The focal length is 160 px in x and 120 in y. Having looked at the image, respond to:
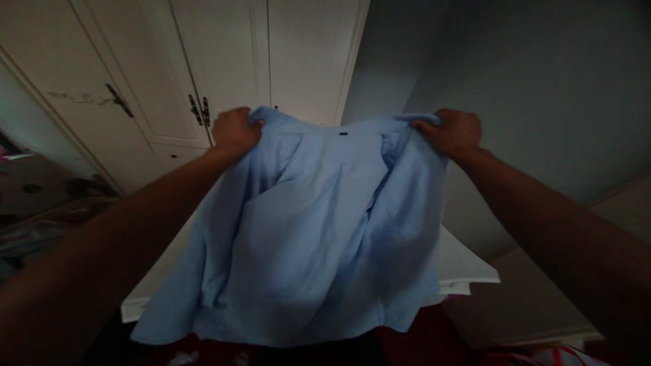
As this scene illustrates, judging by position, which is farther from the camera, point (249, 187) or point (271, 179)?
point (271, 179)

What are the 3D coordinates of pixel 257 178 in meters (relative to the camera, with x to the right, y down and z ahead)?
(-0.135, -0.013, 0.328)

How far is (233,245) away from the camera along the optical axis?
315 millimetres

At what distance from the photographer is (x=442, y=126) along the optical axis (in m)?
0.28

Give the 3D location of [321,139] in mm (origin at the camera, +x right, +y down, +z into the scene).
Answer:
(-2, -129, 344)

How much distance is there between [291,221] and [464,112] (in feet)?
1.30

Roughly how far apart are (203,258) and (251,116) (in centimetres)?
38.4

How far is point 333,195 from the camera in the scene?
1.072ft

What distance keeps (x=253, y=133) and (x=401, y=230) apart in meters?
0.39

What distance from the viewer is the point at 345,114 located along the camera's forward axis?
1.09 meters

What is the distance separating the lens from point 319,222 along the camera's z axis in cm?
32.7

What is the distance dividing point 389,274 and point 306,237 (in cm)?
21.9

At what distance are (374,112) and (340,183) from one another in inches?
50.29

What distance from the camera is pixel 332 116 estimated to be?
1070mm

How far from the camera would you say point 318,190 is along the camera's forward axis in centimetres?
32.3

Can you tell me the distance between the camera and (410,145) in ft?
1.10

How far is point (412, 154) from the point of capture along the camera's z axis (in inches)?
13.19

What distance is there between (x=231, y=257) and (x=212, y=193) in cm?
17.4

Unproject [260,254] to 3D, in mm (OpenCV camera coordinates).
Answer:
(-124, 187, 315)
